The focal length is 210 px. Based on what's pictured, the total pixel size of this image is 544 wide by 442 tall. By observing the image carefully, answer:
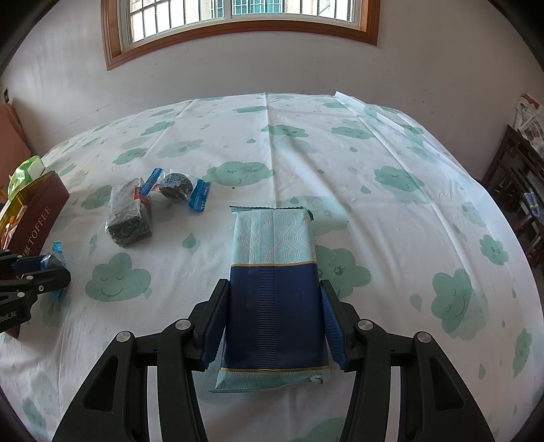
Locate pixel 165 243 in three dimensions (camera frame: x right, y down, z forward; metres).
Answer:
(-0.085, 0.011, 0.150)

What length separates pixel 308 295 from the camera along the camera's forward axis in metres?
0.107

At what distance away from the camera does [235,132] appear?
27.3 centimetres

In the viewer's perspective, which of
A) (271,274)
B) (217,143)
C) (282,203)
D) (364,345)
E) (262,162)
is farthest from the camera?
(217,143)

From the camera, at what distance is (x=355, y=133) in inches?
11.08

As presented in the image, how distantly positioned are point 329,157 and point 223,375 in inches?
9.21

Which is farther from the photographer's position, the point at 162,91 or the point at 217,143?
the point at 162,91

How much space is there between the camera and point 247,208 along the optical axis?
0.495 feet

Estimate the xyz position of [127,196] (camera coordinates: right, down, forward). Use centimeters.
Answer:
(-12.6, -3.0, 14.8)

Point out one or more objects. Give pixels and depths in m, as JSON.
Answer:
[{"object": "blue-and-mint pack", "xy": [275, 272], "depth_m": 0.116}, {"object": "worktop", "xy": [391, 211], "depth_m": 0.174}]

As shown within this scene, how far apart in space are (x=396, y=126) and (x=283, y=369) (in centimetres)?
39.4

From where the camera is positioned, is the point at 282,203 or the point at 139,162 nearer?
the point at 282,203

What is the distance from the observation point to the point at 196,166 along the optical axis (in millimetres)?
217

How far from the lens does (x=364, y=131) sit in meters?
0.292

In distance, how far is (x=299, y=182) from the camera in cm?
19.7

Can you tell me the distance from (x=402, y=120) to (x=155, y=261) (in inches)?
20.81

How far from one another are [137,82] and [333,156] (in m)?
1.289

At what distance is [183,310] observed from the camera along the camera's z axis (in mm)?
118
